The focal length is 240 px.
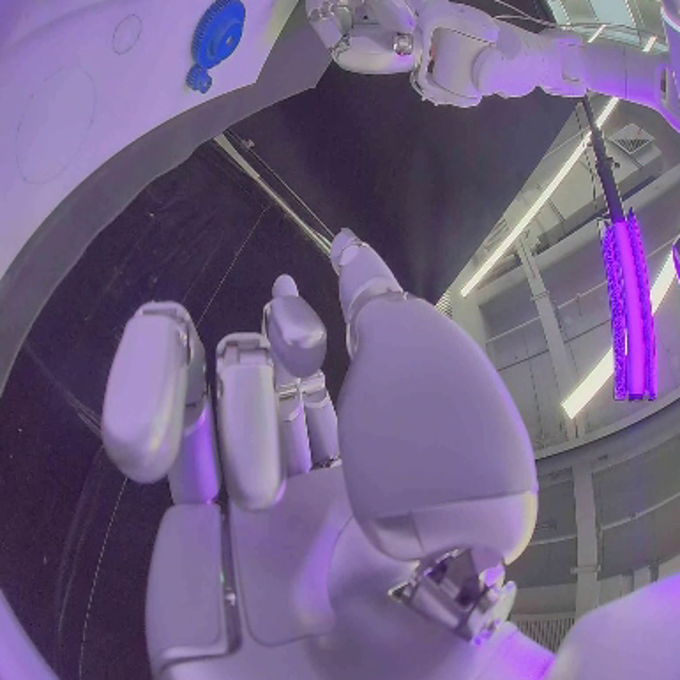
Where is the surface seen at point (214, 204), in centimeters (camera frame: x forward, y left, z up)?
(72.0, 44.6, 37.7)

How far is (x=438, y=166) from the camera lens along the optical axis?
1.018 metres

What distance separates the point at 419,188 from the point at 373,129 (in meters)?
0.344

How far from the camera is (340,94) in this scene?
81.2 cm

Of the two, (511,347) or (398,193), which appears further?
(511,347)

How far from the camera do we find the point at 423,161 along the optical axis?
1002 millimetres

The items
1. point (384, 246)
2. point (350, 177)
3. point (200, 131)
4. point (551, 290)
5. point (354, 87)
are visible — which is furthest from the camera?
point (551, 290)

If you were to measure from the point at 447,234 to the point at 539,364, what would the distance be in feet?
6.277

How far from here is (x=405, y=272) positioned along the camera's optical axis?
138.3cm

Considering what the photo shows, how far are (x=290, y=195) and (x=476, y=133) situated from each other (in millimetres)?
978

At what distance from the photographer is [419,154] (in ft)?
3.221

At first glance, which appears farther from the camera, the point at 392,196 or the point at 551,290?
the point at 551,290

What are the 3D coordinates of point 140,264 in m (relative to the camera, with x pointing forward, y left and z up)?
(0.569, 0.615, 0.176)

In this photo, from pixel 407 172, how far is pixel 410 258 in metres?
0.418

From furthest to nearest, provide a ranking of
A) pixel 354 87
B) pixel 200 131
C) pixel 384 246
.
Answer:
pixel 384 246, pixel 354 87, pixel 200 131

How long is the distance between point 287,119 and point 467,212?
3.404 ft

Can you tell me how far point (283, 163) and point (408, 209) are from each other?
665mm

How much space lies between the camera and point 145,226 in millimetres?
566

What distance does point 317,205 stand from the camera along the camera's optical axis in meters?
1.096

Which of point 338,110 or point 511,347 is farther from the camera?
point 511,347

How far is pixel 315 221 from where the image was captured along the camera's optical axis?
1.093 meters

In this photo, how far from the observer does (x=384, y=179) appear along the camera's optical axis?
1050 millimetres

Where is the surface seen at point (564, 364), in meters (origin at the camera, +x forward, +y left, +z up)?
(1.510, -1.947, -0.203)
